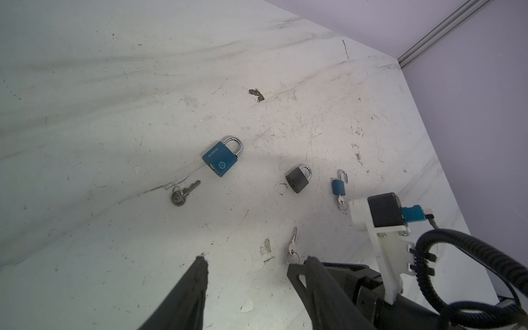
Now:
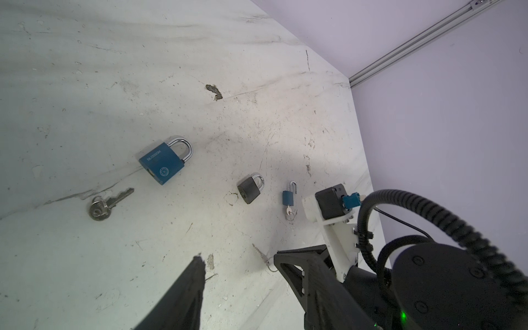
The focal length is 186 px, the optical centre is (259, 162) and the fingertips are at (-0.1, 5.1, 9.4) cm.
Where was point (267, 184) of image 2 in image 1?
[315, 174]
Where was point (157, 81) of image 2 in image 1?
[210, 93]
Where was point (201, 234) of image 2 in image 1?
[257, 220]
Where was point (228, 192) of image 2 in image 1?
[277, 182]
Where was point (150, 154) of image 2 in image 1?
[210, 151]
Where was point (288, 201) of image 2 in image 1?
[338, 190]
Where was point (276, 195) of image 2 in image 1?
[325, 185]
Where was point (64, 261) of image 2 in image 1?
[158, 235]
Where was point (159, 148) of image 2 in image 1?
[216, 146]
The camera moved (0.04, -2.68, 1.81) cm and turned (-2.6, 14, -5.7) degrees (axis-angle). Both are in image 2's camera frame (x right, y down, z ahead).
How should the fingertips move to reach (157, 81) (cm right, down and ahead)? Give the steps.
Same point in image 1: (210, 93)
Lens distortion: small
Without the rotation = (210, 93) rotated by (2.6, -14, 5.7) degrees = (164, 68)
Disparity in y = 68 - 81 = -13 px
Pixels from centre = 68 - 162 = -94 px
Depth = (focal length · move down - pixels from centre · move ahead) / disparity = (186 · (-2.68) - (-94) · 1.81) / (-13) = (-498.48 - (-170.14)) / (-13) = -328.34 / (-13) = 25.3 cm
Right of the camera ≈ -13.8 cm
Down from the camera ≈ -10.3 cm
From the fingertips = (right, down, depth) - fingertips = (-13.8, -10.3, 25.3) - (-0.1, 5.1, 9.4) = (-13.7, -15.4, 15.9) cm
If I closed now, would that point be between the fingertips? no
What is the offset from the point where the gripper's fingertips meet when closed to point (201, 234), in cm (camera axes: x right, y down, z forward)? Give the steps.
Same point in image 1: (257, 220)
Lens distortion: small
Without the rotation = (257, 220) rotated by (2.6, -14, 5.7) degrees = (205, 210)
Disparity in y = 210 - 234 = -24 px
Pixels from centre = 210 - 162 = 48 px
Depth = (focal length · move down - pixels from centre · move ahead) / disparity = (186 · (-2.68) - 48 · 1.81) / (-24) = (-498.48 - 86.88) / (-24) = -585.36 / (-24) = 24.4 cm
Right of the camera ≈ -7.5 cm
Down from the camera ≈ 8.9 cm
From the fingertips = (right, down, depth) - fingertips = (-7.5, 8.9, 24.4) - (-0.1, 5.1, 9.4) = (-7.4, 3.8, 15.0) cm
If I closed now, would that point be between the fingertips? no
